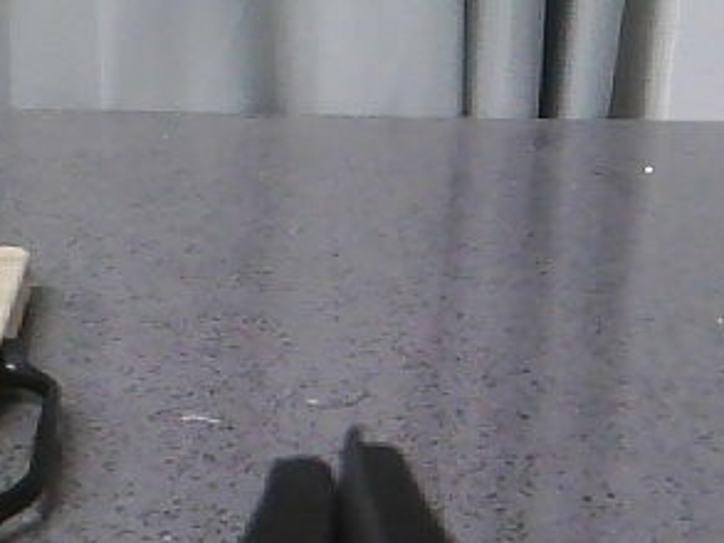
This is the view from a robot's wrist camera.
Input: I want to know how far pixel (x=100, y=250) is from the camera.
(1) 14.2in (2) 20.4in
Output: 2
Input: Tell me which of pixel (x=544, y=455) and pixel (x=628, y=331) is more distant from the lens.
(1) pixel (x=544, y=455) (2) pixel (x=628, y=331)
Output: 2
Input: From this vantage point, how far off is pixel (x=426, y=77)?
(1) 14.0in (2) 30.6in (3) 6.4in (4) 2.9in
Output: 2
